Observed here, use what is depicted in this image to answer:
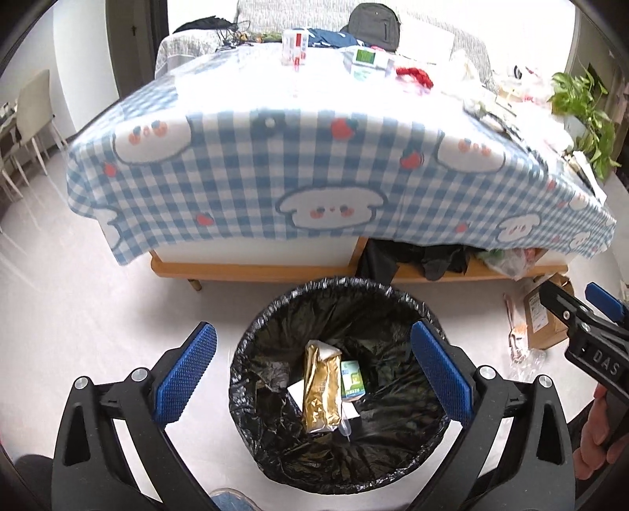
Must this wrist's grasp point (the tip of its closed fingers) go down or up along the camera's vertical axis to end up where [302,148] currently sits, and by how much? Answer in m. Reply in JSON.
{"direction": "up", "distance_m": 0.138}

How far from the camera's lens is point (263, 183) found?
0.245 meters

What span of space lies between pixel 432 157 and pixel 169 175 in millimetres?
283

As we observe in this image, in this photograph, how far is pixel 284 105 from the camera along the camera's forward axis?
18.5cm

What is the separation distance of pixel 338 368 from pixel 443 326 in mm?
329

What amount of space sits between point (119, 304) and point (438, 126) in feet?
2.654

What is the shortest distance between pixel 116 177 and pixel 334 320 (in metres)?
0.378

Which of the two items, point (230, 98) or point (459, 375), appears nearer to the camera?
point (459, 375)

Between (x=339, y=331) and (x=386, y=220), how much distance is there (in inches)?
8.29

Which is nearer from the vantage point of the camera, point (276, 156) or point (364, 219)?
point (276, 156)

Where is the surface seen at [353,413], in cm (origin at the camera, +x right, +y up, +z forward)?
(8.0, -30.7, 40.3)

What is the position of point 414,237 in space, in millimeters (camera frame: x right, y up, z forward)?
(148, 30, 329)

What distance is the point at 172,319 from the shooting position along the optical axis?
0.526 meters

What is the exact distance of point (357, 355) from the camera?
0.438 meters

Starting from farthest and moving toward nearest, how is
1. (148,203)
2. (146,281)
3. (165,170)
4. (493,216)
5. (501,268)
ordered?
(146,281) > (501,268) > (493,216) > (148,203) > (165,170)

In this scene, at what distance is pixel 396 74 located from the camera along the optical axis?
0.341 meters

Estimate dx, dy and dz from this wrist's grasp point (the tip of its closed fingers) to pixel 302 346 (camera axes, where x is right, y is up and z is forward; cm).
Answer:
(-1.8, -12.8, 29.3)

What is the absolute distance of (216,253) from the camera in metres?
0.404

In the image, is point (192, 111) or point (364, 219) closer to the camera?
point (192, 111)

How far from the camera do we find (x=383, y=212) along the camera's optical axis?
28.7 centimetres

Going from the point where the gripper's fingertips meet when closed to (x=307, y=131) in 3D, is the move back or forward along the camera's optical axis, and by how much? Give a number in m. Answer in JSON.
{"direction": "forward", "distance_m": 0.067}

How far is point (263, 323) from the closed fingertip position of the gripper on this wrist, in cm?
17.0

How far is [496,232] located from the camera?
12.38 inches

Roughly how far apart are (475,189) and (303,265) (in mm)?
315

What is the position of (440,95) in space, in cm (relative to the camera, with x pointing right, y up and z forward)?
(22.0, 27.9, 30.4)

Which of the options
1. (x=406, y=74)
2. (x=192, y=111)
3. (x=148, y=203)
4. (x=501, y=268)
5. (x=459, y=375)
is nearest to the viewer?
(x=459, y=375)

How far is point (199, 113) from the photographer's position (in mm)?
177
